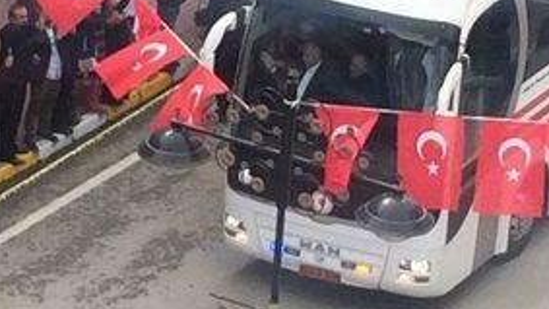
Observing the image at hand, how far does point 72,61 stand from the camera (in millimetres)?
24911

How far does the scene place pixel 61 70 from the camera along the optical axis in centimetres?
2469

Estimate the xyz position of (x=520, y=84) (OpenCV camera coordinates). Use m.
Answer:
(2.13, -0.60, 22.17)

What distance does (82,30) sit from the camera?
82.7 ft

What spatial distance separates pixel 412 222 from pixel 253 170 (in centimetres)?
180

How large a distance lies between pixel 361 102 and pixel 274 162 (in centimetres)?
99

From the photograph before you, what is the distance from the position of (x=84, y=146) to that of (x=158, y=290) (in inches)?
117

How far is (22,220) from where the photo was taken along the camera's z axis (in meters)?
23.9

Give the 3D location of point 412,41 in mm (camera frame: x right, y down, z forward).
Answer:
(1127, -921, 21034)

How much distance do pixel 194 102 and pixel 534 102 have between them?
12.7ft

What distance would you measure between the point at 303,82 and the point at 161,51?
175 centimetres

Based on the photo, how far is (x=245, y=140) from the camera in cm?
1969

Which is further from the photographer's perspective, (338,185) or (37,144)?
(37,144)

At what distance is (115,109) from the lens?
2612 centimetres

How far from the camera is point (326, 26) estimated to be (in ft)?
70.0

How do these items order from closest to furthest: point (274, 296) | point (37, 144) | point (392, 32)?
point (274, 296)
point (392, 32)
point (37, 144)

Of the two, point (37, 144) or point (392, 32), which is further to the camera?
point (37, 144)

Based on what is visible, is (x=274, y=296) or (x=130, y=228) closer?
(x=274, y=296)

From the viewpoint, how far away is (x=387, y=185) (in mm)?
21076

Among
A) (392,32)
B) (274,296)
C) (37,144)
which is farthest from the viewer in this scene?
(37,144)

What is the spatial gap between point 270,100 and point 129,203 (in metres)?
4.19

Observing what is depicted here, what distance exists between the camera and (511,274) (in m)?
23.3

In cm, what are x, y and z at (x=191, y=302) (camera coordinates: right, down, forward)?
(-74, 130, 2267)
